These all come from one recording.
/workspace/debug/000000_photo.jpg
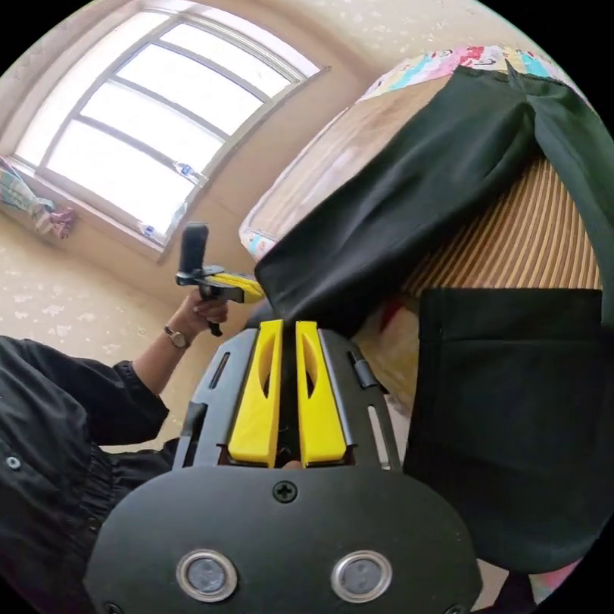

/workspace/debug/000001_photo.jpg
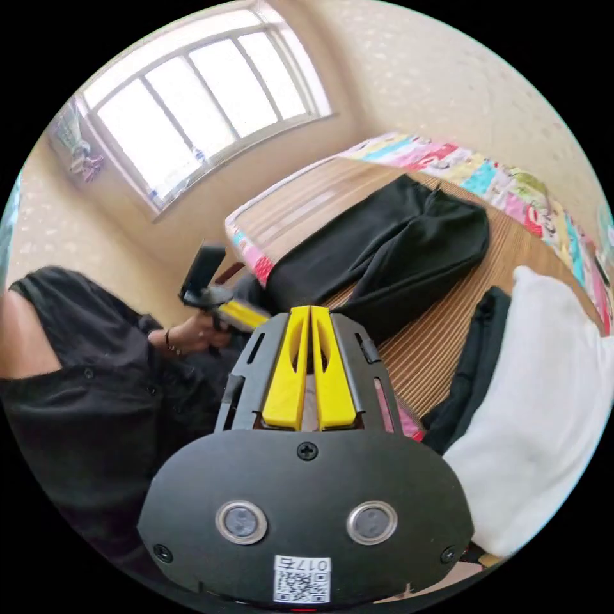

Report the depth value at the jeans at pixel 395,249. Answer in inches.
Approximately 15.4 in
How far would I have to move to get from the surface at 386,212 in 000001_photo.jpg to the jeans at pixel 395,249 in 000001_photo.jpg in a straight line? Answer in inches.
Approximately 9.1 in
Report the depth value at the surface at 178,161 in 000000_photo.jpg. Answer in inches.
Approximately 44.1 in
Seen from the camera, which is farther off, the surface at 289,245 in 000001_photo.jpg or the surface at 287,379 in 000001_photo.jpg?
The surface at 289,245 in 000001_photo.jpg
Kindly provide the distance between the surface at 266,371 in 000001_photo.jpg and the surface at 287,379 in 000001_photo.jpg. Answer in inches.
Approximately 0.4 in
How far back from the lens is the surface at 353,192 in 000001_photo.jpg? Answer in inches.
Approximately 26.1 in
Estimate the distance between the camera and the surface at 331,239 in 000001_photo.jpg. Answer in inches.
Approximately 21.0 in
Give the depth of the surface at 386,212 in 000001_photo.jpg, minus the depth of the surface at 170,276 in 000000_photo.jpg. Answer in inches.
-30.4 in
